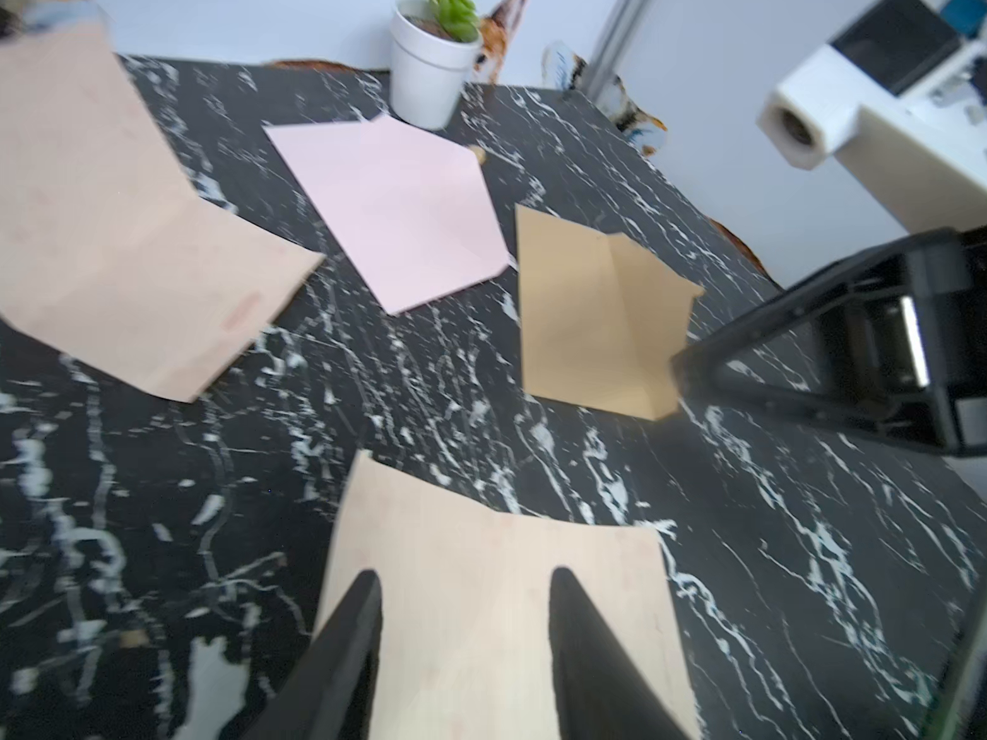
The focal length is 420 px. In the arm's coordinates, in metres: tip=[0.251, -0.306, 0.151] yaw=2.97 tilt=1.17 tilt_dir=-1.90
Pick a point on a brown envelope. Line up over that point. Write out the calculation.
Brown envelope: pixel (604, 302)
Where the gripper would land: (368, 656)
Error right in the picture ≈ 0.181 m
Error up in the picture ≈ 0.262 m
Picture right, in the arm's axes = (cos(yaw), sin(yaw)) = (cos(2.97), sin(2.97)) = (-0.985, 0.171)
Picture up, in the arm's axes = (-sin(yaw), cos(yaw)) = (-0.171, -0.985)
Move = error right * picture right + error up * picture up = 0.181 * (-0.985, 0.171) + 0.262 * (-0.171, -0.985) = (-0.223, -0.227) m
Goal = tip + move = (0.251, -0.306) + (-0.223, -0.227) = (0.028, -0.533) m
Length of the move = sqrt((-0.223)^2 + (-0.227)^2) = 0.318 m
Lined up before moving (within 0.02 m)? 0.318 >= 0.02, so no
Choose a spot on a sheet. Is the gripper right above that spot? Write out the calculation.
Sheet: pixel (394, 183)
Where the gripper would land: (368, 656)
Error right in the picture ≈ -0.025 m (measured in the arm's xy plane; from this camera angle, the point appears right of the landing spot)
Error up in the picture ≈ 0.340 m
Picture right, in the arm's axes = (cos(yaw), sin(yaw)) = (cos(2.97), sin(2.97)) = (-0.985, 0.171)
Picture up, in the arm's axes = (-sin(yaw), cos(yaw)) = (-0.171, -0.985)
Move = error right * picture right + error up * picture up = -0.025 * (-0.985, 0.171) + 0.340 * (-0.171, -0.985) = (-0.034, -0.339) m
Goal = tip + move = (0.251, -0.306) + (-0.034, -0.339) = (0.217, -0.645) m
Length of the move = sqrt((-0.034)^2 + (-0.339)^2) = 0.341 m
Lined up (within 0.02 m)? 0.341 >= 0.02, so no
